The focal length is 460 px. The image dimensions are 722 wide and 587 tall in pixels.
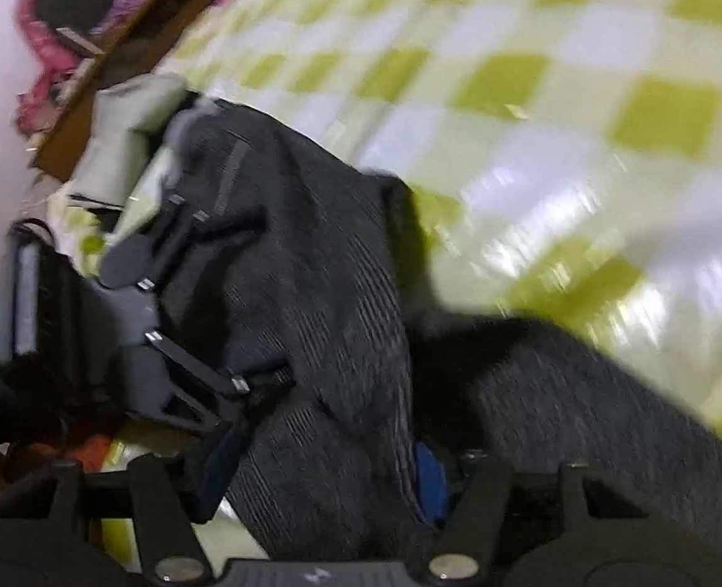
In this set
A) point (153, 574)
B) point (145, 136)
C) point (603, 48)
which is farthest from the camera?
point (145, 136)

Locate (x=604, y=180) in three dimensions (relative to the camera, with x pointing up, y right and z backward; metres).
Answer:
(0.054, 0.115, -0.192)

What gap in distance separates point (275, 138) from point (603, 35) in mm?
238

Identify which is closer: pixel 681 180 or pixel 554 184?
pixel 681 180

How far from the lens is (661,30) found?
0.661 feet

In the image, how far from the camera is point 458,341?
19.8cm

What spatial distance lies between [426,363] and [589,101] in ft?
0.559

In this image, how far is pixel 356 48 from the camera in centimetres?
39.7

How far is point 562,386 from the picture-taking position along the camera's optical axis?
0.167 meters

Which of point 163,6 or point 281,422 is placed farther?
point 163,6

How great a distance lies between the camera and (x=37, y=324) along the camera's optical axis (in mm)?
204

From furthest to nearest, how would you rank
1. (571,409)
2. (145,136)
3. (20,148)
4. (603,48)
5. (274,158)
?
(20,148) → (145,136) → (274,158) → (603,48) → (571,409)

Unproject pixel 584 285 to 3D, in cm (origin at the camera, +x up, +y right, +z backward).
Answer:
(0.5, 9.5, -18.0)

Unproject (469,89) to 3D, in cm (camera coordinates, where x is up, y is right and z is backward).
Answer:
(13.6, 7.5, -28.2)

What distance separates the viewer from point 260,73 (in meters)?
0.499

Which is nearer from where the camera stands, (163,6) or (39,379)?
(39,379)

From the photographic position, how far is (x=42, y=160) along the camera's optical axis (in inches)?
51.37

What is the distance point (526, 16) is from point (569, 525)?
0.334 meters

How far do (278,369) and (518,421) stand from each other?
0.141 metres

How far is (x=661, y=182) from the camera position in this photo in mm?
169

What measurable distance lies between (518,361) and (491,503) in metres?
0.118

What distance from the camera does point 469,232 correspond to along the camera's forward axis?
235mm

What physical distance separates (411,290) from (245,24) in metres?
0.599
